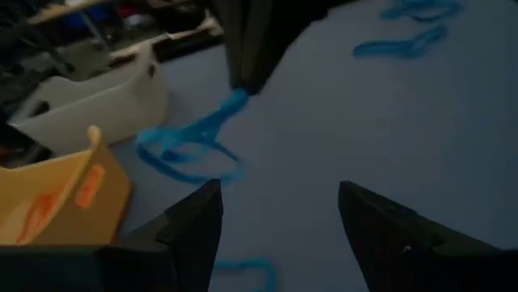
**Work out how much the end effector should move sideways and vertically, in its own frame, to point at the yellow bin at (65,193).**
171 mm to the left and 52 mm down

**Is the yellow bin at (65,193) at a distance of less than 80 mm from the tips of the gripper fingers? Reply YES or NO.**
NO

